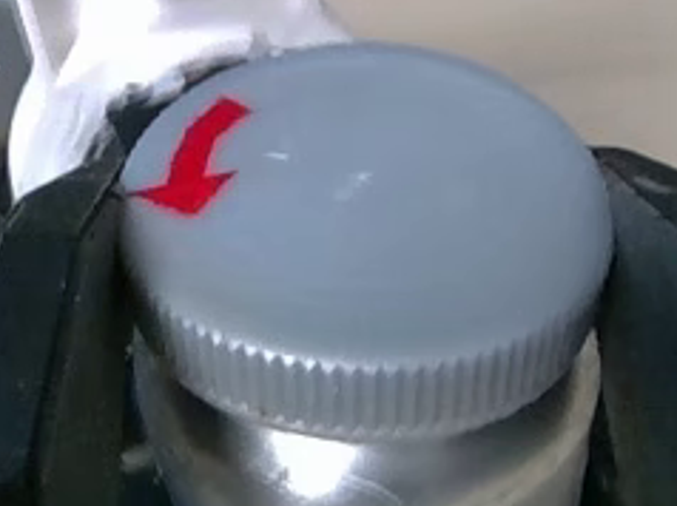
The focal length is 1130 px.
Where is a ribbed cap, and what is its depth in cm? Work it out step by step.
Position in the image: (371, 228)
Endpoints: (126, 241), (610, 241)
Size in pixels = 610 − 126 = 484 px
Physical size ≈ 4.8 cm
Distance from the camera = focal length × physical size / size in pixels = 1130 × 4.8 / 484 = 11.2 cm
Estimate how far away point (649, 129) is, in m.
0.365
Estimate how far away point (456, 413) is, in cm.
10.1
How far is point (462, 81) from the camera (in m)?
0.134
